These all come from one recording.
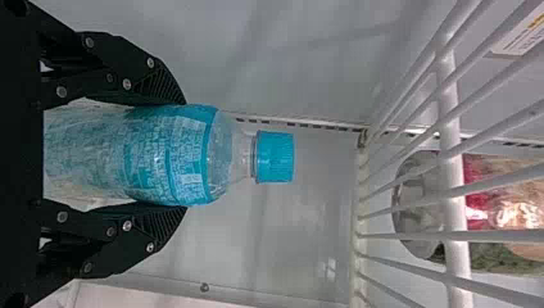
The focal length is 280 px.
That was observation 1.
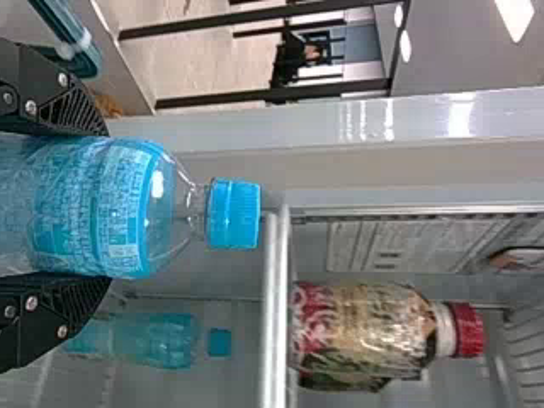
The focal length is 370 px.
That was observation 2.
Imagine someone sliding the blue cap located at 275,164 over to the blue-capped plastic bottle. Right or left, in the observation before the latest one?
Left.
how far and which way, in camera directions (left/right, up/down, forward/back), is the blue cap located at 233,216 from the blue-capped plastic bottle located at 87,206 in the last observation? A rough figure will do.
6 centimetres right / 0 centimetres down / 2 centimetres forward.
